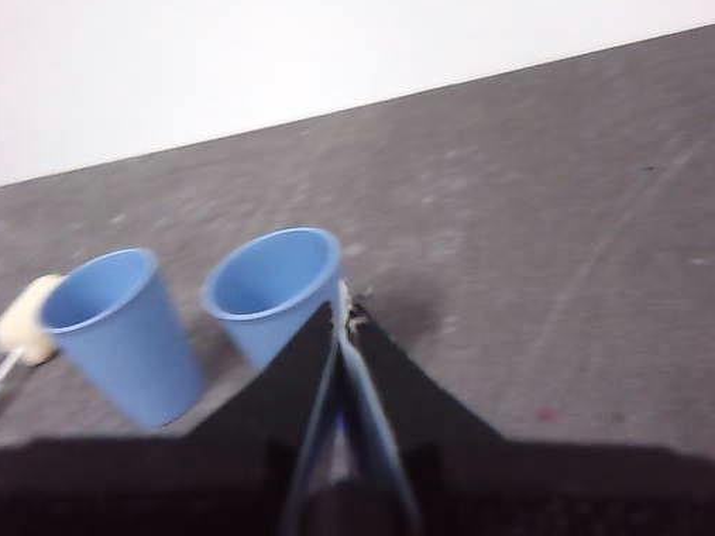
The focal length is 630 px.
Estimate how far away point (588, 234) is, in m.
0.47
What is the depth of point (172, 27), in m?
0.83
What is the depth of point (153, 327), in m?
0.41
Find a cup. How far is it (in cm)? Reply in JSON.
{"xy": [110, 316], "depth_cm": 38.9}
